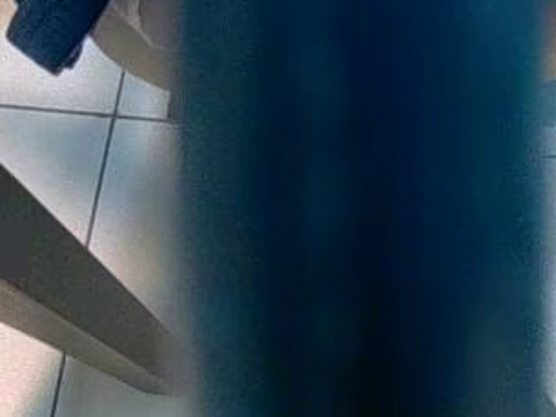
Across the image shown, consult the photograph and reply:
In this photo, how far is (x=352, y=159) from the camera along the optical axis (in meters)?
0.08

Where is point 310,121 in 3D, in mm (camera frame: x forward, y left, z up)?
(78, -4, 9)

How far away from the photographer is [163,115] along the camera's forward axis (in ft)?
2.47

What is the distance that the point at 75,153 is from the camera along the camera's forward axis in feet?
2.43

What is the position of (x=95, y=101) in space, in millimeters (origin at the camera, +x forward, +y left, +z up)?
(760, 176, 105)

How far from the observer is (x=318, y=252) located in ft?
0.24

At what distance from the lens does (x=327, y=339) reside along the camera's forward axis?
0.225 ft

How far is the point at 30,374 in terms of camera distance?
0.66 meters

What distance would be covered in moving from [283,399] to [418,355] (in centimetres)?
1.4

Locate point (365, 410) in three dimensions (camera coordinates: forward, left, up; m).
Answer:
(0.064, -0.008, -0.018)

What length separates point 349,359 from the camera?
0.07 metres

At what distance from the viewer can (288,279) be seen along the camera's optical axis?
0.07m

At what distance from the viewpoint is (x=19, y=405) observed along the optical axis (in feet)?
2.15
